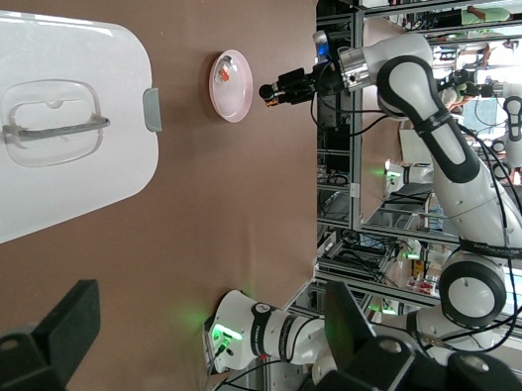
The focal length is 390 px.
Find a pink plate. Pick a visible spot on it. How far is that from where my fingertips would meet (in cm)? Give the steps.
Where the fingertips would meet: at (211, 302), depth ≈ 16.4 cm
Pink plate: at (231, 76), depth ≈ 98.1 cm
Ahead = object depth - fingertip depth = 98.1 - 16.4 = 81.7 cm
Right of the fingertips ≈ -0.1 cm
Down from the fingertips ≈ -26.9 cm
Total distance = sqrt(ahead^2 + right^2 + down^2) = sqrt(81.7^2 + (-0.1)^2 + (-26.9)^2) = 86.0 cm
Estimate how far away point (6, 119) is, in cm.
39.5
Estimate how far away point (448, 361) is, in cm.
9.9
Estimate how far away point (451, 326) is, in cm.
68.3
